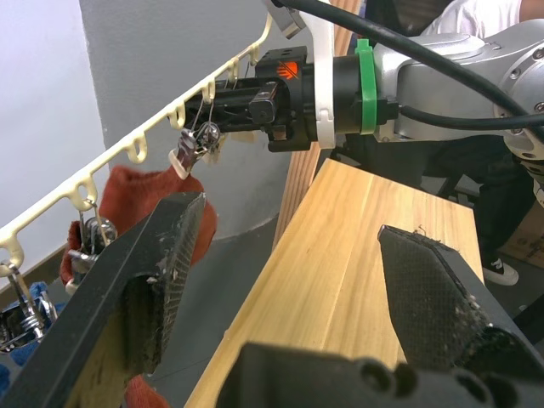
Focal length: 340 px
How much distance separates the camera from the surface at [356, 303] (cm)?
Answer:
40.9 cm
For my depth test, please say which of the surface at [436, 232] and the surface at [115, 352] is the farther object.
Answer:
The surface at [436, 232]
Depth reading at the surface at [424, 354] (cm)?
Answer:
7.9 cm
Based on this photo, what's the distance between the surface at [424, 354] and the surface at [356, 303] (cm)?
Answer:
34.7 cm
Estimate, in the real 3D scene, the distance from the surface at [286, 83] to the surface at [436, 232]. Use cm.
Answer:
40.7 cm
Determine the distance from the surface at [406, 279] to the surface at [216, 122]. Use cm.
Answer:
15.4 cm
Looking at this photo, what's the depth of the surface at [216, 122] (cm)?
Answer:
20.8 cm
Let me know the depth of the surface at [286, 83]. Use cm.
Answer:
20.8 cm
